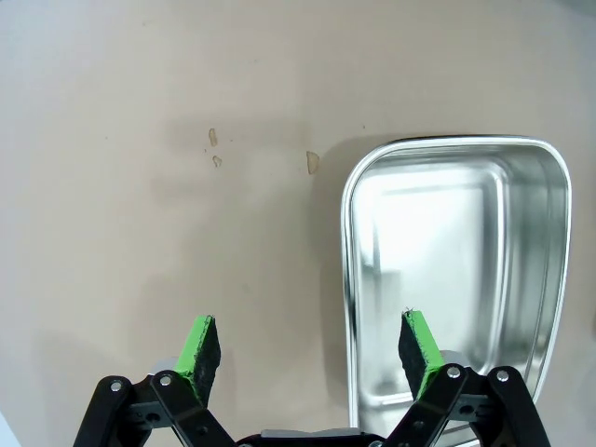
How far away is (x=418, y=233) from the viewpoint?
19.2 cm

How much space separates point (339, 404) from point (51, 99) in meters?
0.295

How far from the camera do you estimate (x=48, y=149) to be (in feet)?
0.602

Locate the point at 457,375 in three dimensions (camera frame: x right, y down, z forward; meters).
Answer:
(0.049, 0.045, 0.089)

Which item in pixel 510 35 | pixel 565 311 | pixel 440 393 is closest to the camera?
pixel 440 393

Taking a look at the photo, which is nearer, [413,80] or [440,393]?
[440,393]

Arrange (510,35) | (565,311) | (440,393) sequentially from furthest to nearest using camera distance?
(565,311) > (510,35) > (440,393)

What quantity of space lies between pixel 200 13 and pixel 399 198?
164mm

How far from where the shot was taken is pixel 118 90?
0.178 meters

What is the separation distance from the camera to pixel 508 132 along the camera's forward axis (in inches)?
7.11

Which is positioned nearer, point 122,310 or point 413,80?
point 413,80

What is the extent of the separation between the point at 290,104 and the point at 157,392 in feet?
0.508

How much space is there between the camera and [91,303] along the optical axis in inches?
7.97

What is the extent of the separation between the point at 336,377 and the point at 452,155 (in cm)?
15.9

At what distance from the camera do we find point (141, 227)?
193mm

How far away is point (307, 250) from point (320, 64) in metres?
0.107

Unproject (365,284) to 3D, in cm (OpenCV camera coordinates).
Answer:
(4.0, 3.3, 19.6)

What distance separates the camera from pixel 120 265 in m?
0.197

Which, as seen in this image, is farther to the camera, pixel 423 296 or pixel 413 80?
pixel 423 296

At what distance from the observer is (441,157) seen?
0.184 m

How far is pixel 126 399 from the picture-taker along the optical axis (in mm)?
83

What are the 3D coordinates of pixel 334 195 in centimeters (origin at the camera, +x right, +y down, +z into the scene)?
(2.1, -1.9, 18.9)

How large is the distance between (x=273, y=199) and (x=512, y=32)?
0.199 metres
